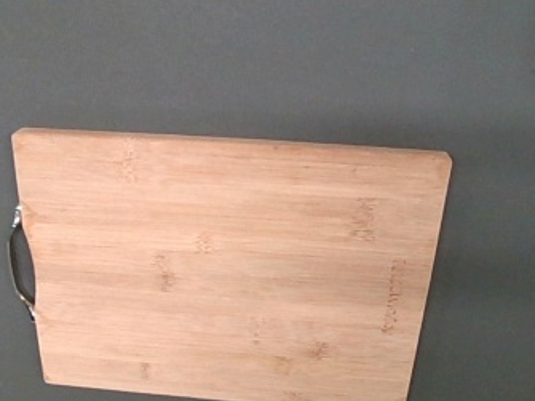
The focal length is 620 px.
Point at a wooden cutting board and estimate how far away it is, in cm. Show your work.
Location: (232, 270)
Opposite edges: (32, 257), (429, 284)
Span in pixels = sqrt((429 - 32)^2 + (284 - 257)^2) = 398 px
Actual span: about 32.4 cm
Distance = focal length * actual span / span in pixels = 620 * 32.4 / 398 = 50.5 cm
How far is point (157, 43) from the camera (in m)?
0.44
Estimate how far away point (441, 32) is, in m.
0.42
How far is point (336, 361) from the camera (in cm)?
53.0
